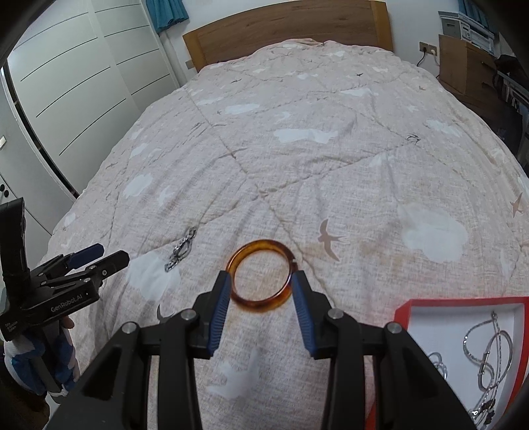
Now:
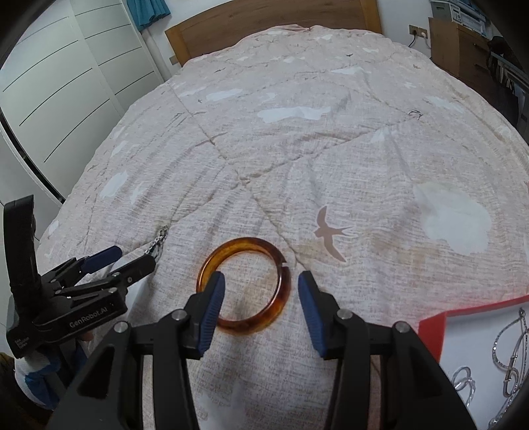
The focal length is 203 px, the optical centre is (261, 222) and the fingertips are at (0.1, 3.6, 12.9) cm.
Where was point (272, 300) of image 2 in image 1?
[283, 287]
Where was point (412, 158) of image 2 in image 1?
[402, 182]
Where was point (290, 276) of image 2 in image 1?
[297, 270]
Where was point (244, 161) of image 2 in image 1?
[262, 177]
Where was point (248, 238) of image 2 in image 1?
[266, 240]
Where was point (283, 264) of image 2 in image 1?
[293, 260]
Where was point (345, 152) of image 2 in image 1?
[347, 174]
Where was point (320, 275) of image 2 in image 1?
[320, 269]
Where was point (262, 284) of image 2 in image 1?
[276, 275]
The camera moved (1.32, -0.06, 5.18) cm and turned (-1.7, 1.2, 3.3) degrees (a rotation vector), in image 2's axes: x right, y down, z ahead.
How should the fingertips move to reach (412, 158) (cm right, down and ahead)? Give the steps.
In image 1: (402, 182)
Lens distortion: too large to triangulate
Depth by eye: about 17.7 cm
Right of the camera: about 17.2 cm
Down from the camera: about -7.3 cm
Offset = (right, down, depth) - fingertips = (17.2, -7.3, 17.7) - (0.1, 3.6, 12.9) = (17.1, -10.9, 4.8) cm
Between the fingers? no
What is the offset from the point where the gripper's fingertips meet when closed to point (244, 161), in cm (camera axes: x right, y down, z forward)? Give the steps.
In image 1: (262, 177)
Lens distortion: too large to triangulate
Depth by eye: about 24.2 cm
Right of the camera: about -2.2 cm
Down from the camera: about -7.5 cm
Offset = (right, down, depth) - fingertips = (-2.2, -7.5, 24.2) - (0.1, 3.6, 12.9) = (-2.3, -11.1, 11.3) cm
Between the fingers? no
